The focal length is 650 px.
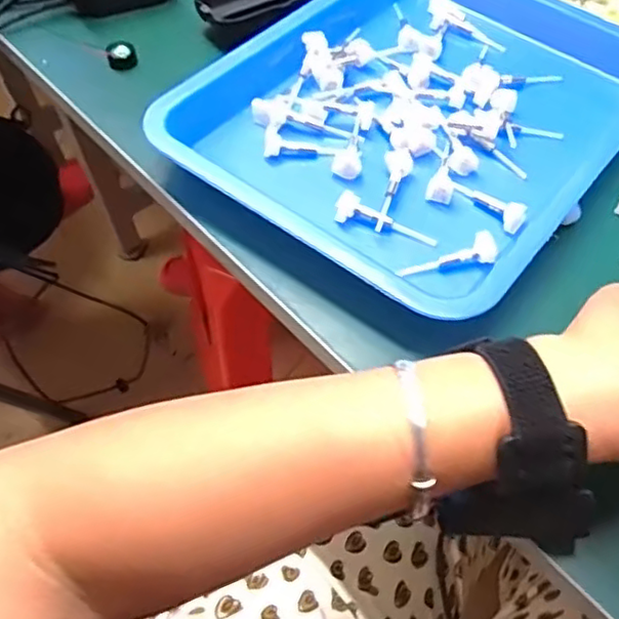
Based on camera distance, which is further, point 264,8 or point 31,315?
point 31,315

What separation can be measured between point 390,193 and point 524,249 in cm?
9.8

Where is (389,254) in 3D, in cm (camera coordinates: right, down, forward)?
(5.1, -3.4, 40.0)

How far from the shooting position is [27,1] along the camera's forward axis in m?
0.560

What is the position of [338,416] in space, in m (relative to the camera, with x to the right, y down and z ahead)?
(0.012, 0.041, 0.247)

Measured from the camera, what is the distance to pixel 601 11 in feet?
1.759

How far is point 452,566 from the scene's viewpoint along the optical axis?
554 millimetres

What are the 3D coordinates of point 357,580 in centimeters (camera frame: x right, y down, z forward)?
(3.9, 21.3, 50.8)

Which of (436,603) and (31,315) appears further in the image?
(31,315)

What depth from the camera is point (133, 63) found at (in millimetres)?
529

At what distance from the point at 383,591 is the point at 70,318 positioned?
98.2cm

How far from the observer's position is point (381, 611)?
50.0cm

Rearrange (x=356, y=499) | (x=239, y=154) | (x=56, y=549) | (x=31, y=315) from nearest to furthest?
(x=56, y=549) < (x=356, y=499) < (x=239, y=154) < (x=31, y=315)

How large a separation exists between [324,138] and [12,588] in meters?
0.342

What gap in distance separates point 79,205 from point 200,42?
104.0cm

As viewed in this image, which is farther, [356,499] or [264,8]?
[264,8]

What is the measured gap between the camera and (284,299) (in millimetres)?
388

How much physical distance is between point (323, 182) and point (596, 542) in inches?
10.93

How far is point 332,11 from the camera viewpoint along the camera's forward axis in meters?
0.526

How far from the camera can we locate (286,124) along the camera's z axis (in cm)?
46.5

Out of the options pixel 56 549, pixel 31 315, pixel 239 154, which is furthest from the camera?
pixel 31 315

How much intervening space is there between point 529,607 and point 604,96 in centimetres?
43.9

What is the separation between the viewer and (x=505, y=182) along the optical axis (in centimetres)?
43.4
